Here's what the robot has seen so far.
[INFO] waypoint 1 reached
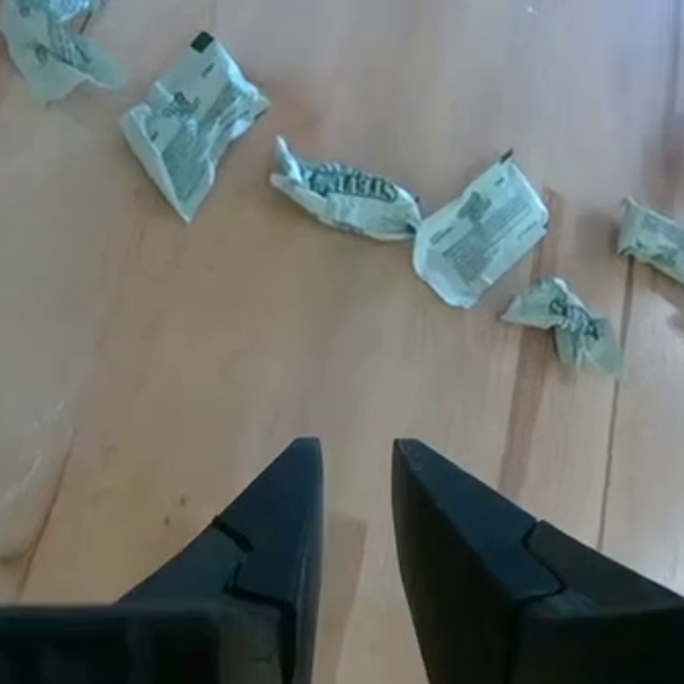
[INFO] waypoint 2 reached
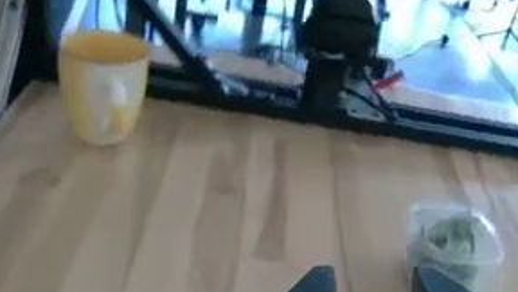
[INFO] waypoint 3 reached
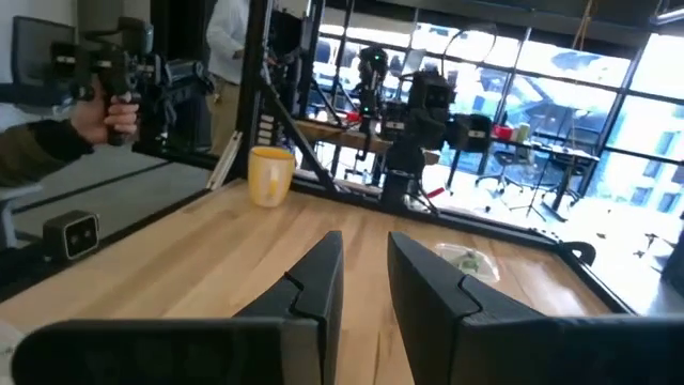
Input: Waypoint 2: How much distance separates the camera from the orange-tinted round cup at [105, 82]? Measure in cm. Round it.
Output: ~57 cm
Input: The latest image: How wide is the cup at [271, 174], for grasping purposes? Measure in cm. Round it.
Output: ~8 cm
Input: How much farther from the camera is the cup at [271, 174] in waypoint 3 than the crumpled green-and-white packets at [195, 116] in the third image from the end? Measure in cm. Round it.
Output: 45 cm
